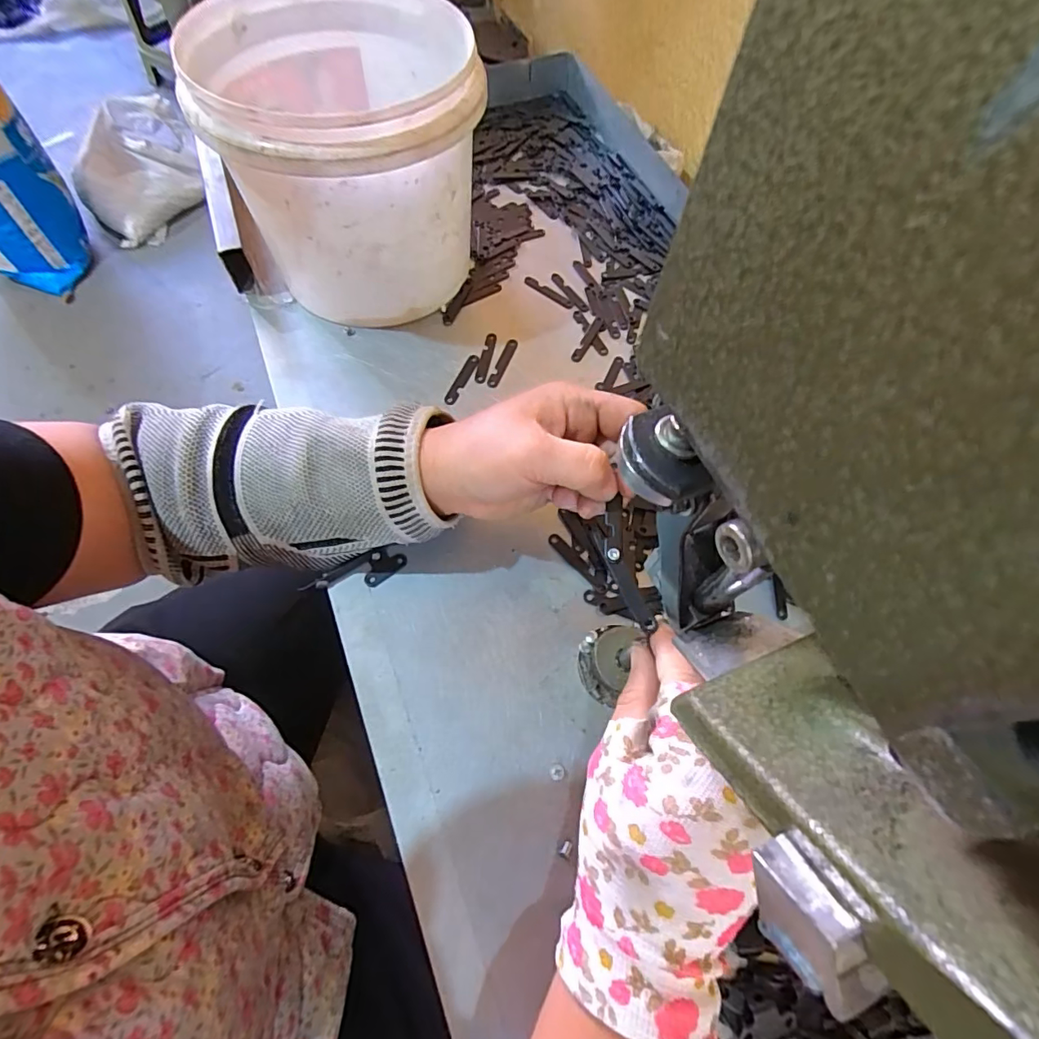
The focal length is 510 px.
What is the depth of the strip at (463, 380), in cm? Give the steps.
Opposite edges: (476, 355), (446, 405)
Actual size ≈ 4.6 cm
Size in the image = √((476 - 446)² + (405 - 355)²) = 58 px
Distance from the camera = focal length × actual size / size in the image = 510 × 4.6 / 58 = 40.4 cm
